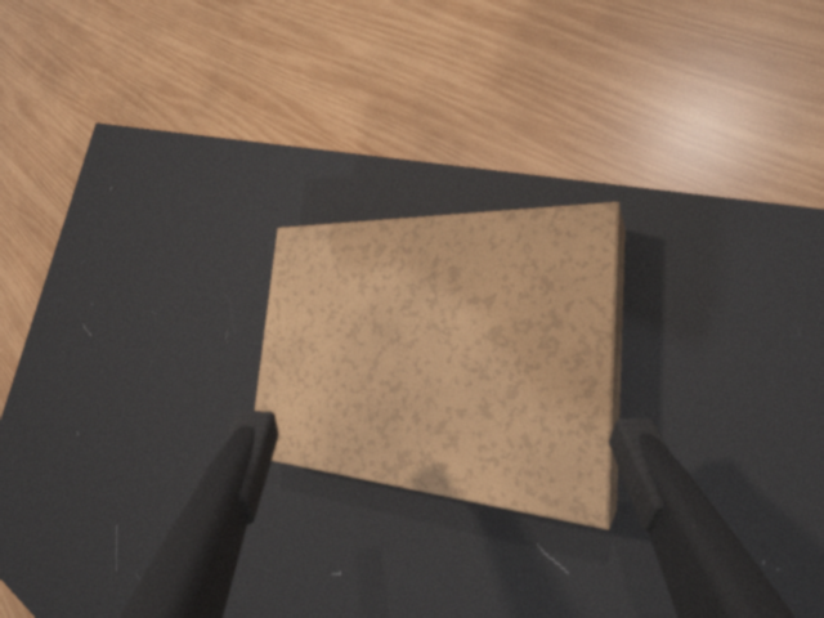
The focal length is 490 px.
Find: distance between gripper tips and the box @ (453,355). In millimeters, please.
46
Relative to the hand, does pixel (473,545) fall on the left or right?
right
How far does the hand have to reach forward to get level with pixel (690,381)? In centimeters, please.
3.4
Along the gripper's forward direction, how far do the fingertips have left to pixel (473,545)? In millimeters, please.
15
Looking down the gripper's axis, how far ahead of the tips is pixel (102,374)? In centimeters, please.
13.9
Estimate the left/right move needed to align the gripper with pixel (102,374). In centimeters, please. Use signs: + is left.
+20.3
